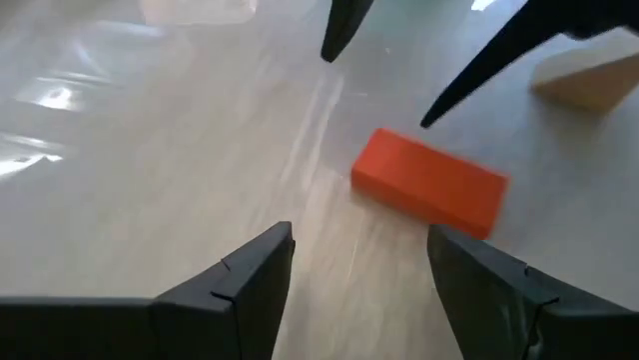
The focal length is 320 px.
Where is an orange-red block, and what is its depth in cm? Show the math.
Position in the image: (417, 179)
Opposite edges: (360, 156), (497, 211)
Apparent size = sqrt((497 - 360)^2 + (211 - 156)^2) = 148 px
True size: about 6.0 cm
Distance from the camera = focal length * true size / apparent size = 320 * 6.0 / 148 = 13.0 cm
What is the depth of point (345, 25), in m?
0.147
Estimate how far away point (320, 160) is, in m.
0.159
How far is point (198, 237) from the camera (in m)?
0.140
